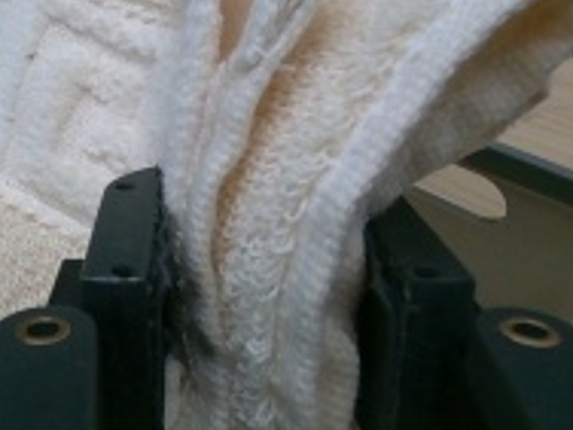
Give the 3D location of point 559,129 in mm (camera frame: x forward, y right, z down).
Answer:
(374, 143, -46)

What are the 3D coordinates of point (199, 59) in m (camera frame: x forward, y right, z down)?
(0.083, -0.011, -0.020)

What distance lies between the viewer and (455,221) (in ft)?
0.885

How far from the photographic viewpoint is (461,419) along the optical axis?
7.8 centimetres

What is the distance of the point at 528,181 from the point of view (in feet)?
0.784

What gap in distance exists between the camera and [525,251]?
0.834 ft

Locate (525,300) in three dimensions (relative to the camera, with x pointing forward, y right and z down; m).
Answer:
(0.265, 0.088, 0.032)

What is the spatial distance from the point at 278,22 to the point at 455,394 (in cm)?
4.8

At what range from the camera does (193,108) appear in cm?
8.3

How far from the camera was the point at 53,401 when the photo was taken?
5.6cm

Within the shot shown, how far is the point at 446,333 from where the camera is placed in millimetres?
79

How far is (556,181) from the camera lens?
232 mm

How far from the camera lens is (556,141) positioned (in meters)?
0.368
